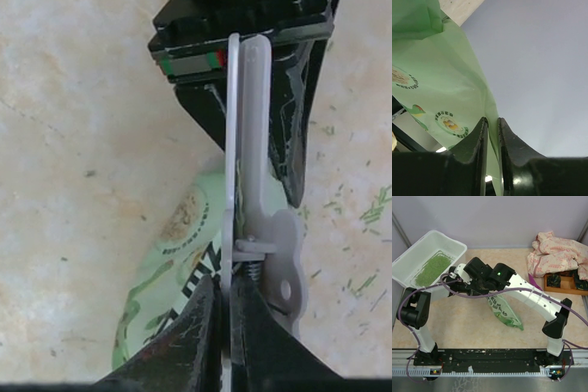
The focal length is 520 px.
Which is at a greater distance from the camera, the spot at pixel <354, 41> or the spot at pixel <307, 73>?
I'd go with the spot at pixel <354, 41>.
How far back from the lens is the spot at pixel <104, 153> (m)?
I'd estimate 0.383 m.
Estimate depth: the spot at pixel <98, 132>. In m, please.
The camera is 0.379 m from the spot at pixel <98, 132>.
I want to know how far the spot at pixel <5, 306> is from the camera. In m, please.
0.395 m or so.
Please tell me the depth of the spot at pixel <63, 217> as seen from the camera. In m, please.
Roughly 0.388 m.
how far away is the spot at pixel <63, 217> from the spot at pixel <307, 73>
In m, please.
Roughly 0.216 m.
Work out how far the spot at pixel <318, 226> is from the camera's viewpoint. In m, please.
Close to 0.426 m.
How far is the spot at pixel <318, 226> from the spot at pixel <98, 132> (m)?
My estimate is 0.191 m.
